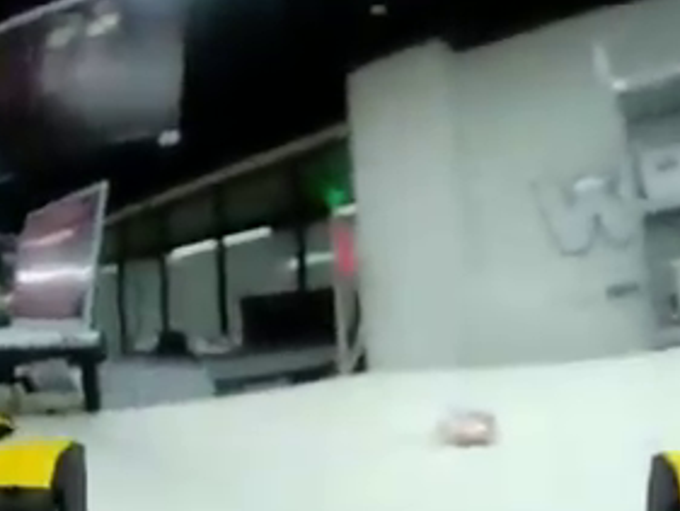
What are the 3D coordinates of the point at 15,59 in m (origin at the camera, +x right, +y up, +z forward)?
(-0.656, 0.380, 0.824)

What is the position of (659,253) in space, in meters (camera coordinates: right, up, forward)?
(1.584, -0.012, 2.199)

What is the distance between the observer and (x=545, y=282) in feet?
8.441

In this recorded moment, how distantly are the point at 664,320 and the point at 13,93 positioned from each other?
258.3cm

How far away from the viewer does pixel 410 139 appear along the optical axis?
3.033 m

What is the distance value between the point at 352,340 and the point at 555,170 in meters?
1.499

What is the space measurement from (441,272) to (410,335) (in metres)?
0.399

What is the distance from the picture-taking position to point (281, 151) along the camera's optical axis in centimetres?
391.0

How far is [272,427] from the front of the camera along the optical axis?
68.4 centimetres

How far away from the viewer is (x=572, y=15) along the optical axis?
2630mm

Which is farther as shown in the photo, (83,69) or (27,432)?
(83,69)

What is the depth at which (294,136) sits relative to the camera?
152.28 inches

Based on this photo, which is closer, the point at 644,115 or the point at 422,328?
the point at 644,115

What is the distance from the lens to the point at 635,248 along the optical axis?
2326mm

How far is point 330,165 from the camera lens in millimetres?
3784

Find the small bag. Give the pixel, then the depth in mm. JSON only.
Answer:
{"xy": [468, 425], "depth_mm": 517}

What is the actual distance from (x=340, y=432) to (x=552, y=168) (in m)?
2.419

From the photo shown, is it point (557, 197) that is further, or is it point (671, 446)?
point (557, 197)
